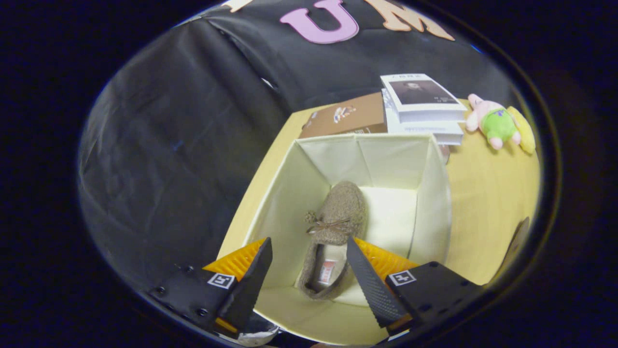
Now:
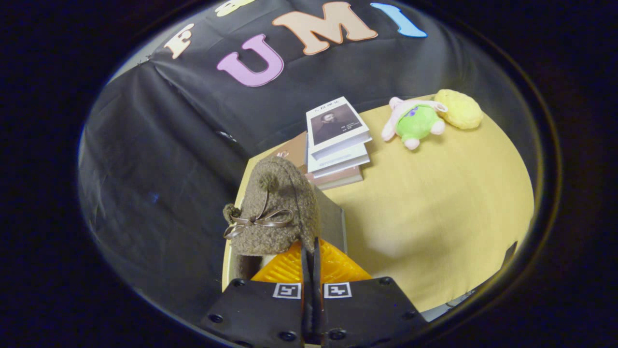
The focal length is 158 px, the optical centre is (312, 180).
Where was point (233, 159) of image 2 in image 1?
[273, 108]
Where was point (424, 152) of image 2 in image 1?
[501, 157]
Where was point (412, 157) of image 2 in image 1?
[491, 157]
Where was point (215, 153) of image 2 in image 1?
[255, 101]
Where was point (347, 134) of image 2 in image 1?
[442, 106]
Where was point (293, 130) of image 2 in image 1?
[352, 95]
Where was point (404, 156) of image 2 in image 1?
[485, 153]
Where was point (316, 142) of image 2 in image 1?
[403, 102]
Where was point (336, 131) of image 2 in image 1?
[427, 99]
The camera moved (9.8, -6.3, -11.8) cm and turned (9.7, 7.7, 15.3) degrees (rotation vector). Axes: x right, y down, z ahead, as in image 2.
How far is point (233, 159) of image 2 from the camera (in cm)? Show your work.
Same point in image 1: (273, 108)
Lens distortion: too large to triangulate
Estimated depth ~ 91.5 cm
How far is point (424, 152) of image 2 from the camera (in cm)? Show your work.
Same point in image 1: (501, 157)
Lens distortion: too large to triangulate
Estimated depth ~ 35.6 cm
